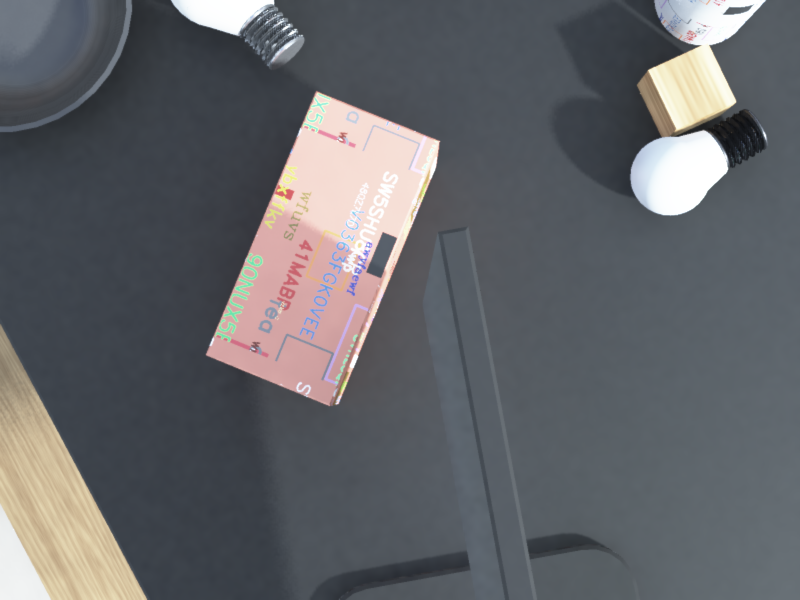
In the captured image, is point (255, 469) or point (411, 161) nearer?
point (411, 161)

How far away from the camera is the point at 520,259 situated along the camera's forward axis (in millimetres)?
730

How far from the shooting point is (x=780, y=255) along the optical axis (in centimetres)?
72.9

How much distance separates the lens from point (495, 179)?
733mm

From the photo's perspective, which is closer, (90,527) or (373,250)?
(373,250)

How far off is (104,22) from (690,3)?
1.042 ft

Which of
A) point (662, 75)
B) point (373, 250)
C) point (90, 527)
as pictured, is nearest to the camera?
point (373, 250)

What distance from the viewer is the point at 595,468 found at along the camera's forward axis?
0.722 m

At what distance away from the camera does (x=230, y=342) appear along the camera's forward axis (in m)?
0.649

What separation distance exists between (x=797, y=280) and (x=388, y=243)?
0.786ft

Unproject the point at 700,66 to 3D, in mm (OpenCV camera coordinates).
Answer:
(160, -125, 701)

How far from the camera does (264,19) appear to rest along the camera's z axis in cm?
70.2

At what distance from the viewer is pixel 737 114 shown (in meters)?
0.708

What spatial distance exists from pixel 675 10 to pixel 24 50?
0.359 meters

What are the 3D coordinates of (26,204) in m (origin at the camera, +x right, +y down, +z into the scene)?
(-0.208, -0.053, 0.733)

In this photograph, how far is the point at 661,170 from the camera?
0.692 m

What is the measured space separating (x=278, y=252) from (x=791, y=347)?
0.954 ft
